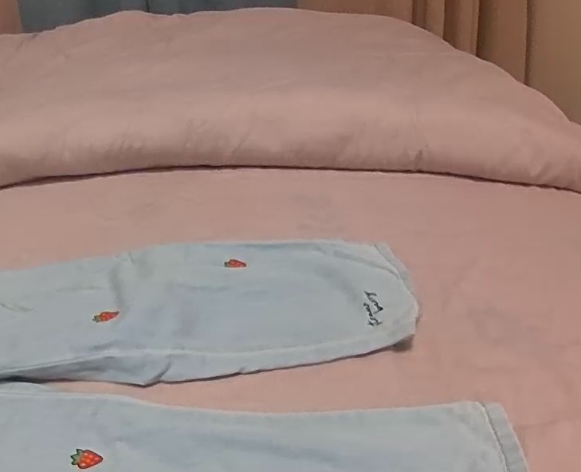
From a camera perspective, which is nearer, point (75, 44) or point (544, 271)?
point (544, 271)

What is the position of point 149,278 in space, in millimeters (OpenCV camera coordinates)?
(-118, 35, 399)

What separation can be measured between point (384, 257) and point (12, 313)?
0.33 meters

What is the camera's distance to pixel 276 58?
2.694ft

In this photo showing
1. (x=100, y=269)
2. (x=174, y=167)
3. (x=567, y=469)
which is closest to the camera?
(x=567, y=469)

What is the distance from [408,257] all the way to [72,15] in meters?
1.16

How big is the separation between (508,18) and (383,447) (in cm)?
134.1

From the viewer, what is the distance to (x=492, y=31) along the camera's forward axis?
4.291 feet

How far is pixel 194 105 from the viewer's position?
603mm

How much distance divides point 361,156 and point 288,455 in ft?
1.40

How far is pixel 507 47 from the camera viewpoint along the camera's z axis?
50.01 inches

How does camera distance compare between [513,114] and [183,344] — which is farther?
[513,114]

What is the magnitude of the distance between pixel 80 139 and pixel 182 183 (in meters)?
0.14

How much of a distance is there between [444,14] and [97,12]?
990 millimetres

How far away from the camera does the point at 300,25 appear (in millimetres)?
1072

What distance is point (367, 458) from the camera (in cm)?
27.9

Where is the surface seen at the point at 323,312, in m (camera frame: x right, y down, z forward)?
(0.027, 0.060, 0.390)

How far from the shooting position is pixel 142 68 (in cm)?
78.7

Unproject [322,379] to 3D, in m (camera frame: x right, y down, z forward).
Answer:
(0.024, 0.100, 0.337)

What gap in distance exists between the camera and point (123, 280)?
0.39 meters

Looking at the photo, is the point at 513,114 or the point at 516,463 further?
the point at 513,114

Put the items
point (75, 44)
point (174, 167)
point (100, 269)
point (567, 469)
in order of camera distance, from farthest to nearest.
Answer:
point (75, 44) > point (174, 167) > point (100, 269) > point (567, 469)

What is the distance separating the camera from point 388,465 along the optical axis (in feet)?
0.91
